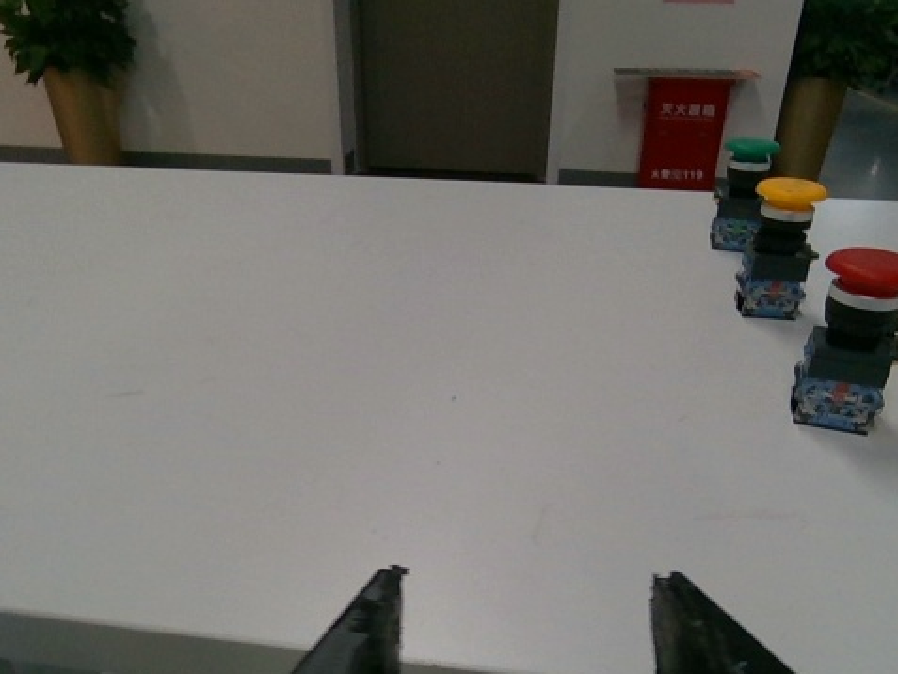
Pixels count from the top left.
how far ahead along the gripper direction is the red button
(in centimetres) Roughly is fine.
21 cm
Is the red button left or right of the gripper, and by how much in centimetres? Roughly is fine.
15 cm to the right
